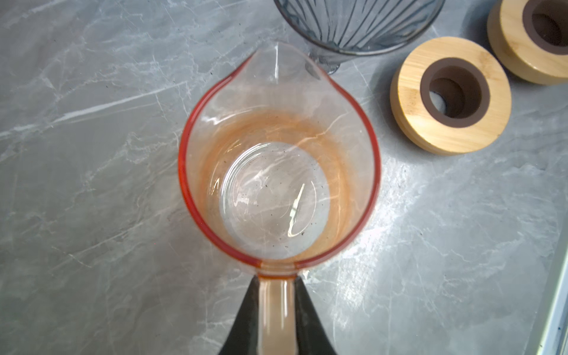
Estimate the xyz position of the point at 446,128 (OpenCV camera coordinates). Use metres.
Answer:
(0.143, -0.035, 0.168)

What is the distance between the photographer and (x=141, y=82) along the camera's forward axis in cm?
19.9

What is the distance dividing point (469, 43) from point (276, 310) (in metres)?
0.255

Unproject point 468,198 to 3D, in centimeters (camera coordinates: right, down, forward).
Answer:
(18.1, 2.2, 18.8)

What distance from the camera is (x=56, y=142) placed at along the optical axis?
0.191 metres

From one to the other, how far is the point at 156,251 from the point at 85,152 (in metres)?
0.113

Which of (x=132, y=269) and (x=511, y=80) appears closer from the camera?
(x=132, y=269)

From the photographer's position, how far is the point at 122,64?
20.1 centimetres

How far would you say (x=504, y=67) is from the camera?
20.4 centimetres

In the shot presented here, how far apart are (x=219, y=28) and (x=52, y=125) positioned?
0.609 feet

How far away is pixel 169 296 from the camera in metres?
0.175

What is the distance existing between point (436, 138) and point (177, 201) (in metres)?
0.232

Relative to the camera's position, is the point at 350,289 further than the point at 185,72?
No

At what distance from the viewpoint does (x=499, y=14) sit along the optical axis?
0.183 m

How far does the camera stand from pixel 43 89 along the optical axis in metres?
0.197

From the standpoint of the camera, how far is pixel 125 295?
0.175m

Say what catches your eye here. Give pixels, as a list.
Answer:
- orange jug [277, 190]
